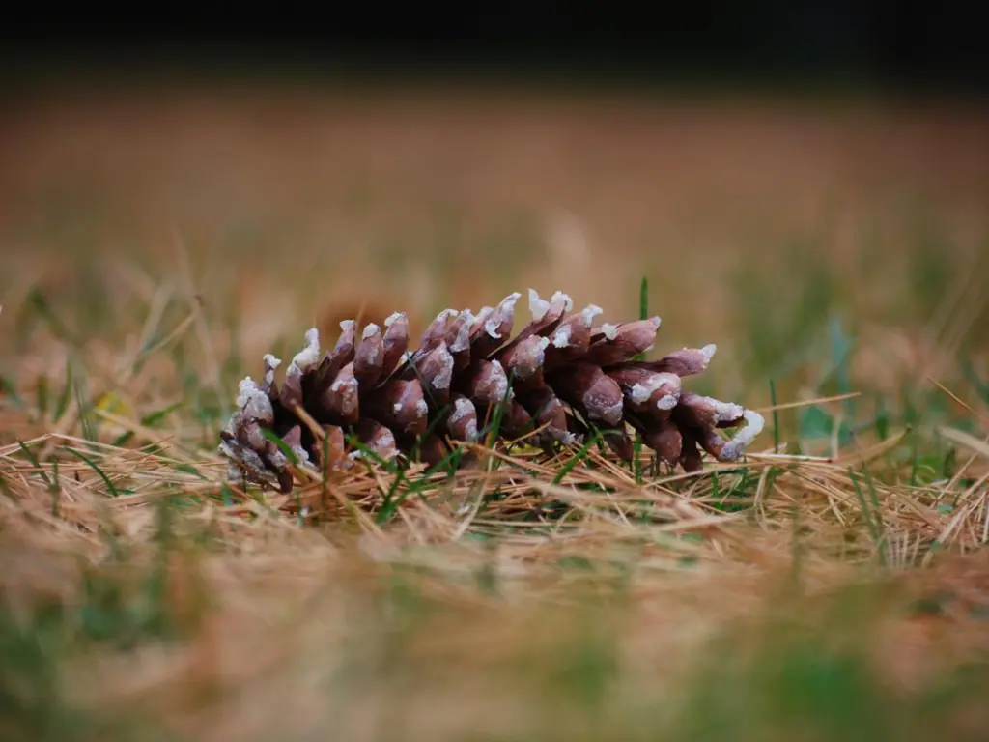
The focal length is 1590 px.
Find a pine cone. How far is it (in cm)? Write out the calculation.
Position in the image: (472, 385)
Endpoints: (240, 401), (753, 413)
Size in the image = √((753 − 240)² + (413 − 401)²) = 513 px
Real size ≈ 12.3 cm
Depth = focal length × real size / size in the image = 1590 × 12.3 / 513 = 38.1 cm
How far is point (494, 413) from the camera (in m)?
0.380
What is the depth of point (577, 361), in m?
0.386
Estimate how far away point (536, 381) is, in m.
0.378
